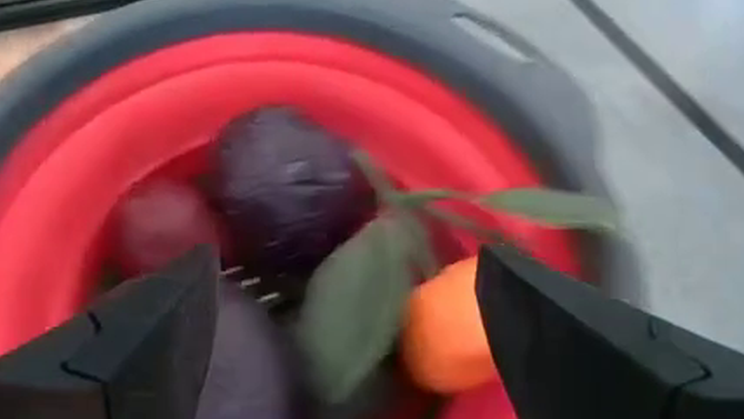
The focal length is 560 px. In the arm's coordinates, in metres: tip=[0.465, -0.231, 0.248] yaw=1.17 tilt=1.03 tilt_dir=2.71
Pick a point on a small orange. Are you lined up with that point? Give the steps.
Small orange: at (444, 341)
Going straight down, the gripper lands at: (324, 369)
Gap right in the image ≈ 0.032 m
Gap up in the image ≈ 0.004 m
Image right, in the arm's axes = (cos(yaw), sin(yaw)) = (cos(1.17), sin(1.17)) = (0.390, 0.921)
Image up, in the arm's axes = (-sin(yaw), cos(yaw)) = (-0.921, 0.390)
Move = gap right × image right + gap up × image up = 0.032 × (0.390, 0.921) + 0.004 × (-0.921, 0.390) = (0.009, 0.031) m
Goal = tip + move = (0.465, -0.231) + (0.009, 0.031) = (0.474, -0.200) m
Length of the move = √(0.009² + 0.031²) = 0.032 m
Lined up (within 0.02 m)? 0.032 ≥ 0.02, so no
